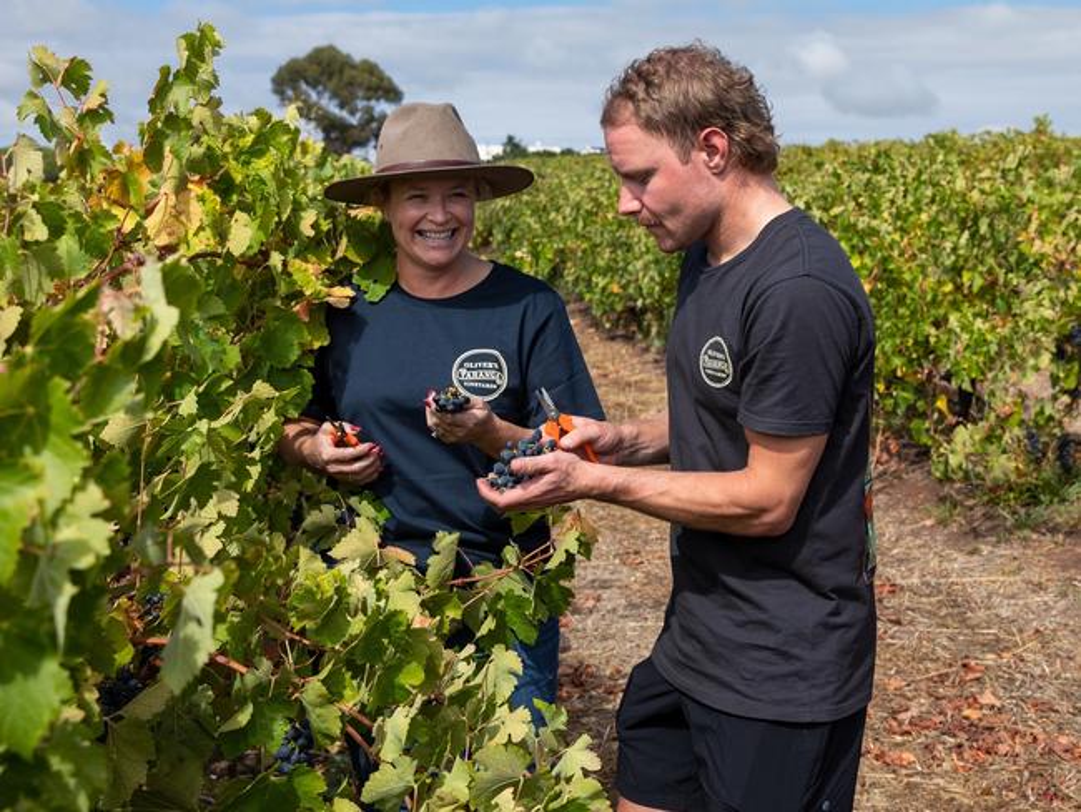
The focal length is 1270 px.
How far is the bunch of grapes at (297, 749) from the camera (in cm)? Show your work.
Opposite edges: (293, 722), (293, 769)
True size ≈ 10.4 cm
Size in the image = 769 - 722 = 47 px
Depth = focal length * true size / size in the image = 1270 * 10.4 / 47 = 281.0 cm
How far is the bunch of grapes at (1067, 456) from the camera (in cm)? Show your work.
Opposite edges: (1068, 432), (1068, 475)
True size ≈ 25.0 cm
Size in the image = 475 - 432 = 43 px
Depth = focal length * true size / size in the image = 1270 * 25.0 / 43 = 738.4 cm
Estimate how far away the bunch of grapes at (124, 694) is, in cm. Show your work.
Opposite edges: (102, 714), (146, 675)
True size ≈ 10.5 cm
Size in the image = sqrt((146 - 102)^2 + (714 - 675)^2) = 59 px
Depth = focal length * true size / size in the image = 1270 * 10.5 / 59 = 226.0 cm
